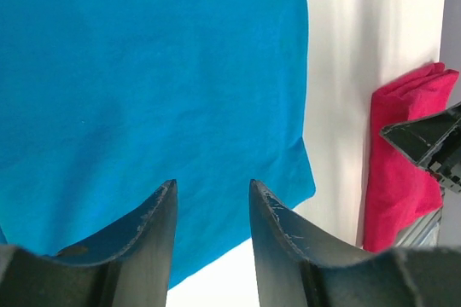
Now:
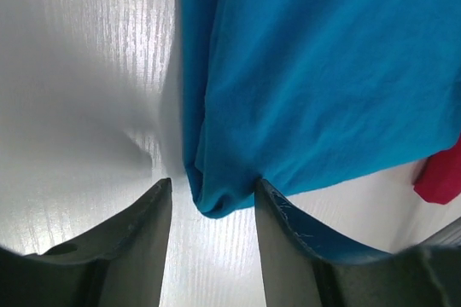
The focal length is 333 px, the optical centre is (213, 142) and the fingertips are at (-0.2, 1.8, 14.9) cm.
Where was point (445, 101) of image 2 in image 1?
[278, 169]
